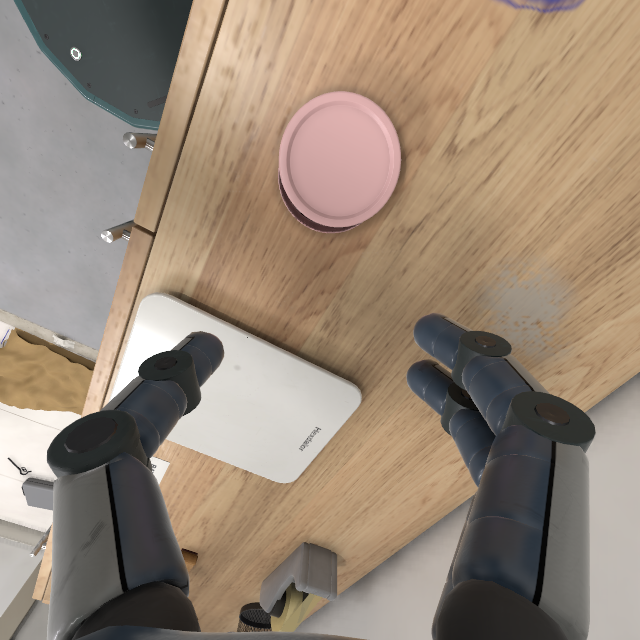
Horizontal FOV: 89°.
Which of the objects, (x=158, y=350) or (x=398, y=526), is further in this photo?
(x=398, y=526)

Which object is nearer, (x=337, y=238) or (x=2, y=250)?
(x=337, y=238)

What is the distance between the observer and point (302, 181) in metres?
0.209

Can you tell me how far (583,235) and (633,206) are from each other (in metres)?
0.035

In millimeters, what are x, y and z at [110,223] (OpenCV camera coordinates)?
(-679, -313, 1045)

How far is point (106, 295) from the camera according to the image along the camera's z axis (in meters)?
1.172

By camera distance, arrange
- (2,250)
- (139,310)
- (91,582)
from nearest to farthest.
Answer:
1. (91,582)
2. (139,310)
3. (2,250)

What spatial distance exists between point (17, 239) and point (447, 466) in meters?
1.434

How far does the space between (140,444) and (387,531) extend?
18.67 inches

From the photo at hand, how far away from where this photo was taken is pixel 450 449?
365 millimetres

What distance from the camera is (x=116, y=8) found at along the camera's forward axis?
23.83 inches

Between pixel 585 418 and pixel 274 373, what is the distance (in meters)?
0.256

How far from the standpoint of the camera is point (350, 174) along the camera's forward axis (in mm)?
209

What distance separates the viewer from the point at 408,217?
246mm

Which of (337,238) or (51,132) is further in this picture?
(51,132)

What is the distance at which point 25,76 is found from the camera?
865 mm

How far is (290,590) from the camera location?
47.3 cm

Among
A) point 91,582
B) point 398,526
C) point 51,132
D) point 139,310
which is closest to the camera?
point 91,582

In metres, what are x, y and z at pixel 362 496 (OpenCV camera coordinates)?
(0.054, 0.226, 0.413)

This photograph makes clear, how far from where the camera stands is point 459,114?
0.701ft

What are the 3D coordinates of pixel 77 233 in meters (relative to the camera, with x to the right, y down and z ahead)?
(-0.801, -0.286, 1.066)

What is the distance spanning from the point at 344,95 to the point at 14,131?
122.9 centimetres

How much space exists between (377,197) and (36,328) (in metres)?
1.547
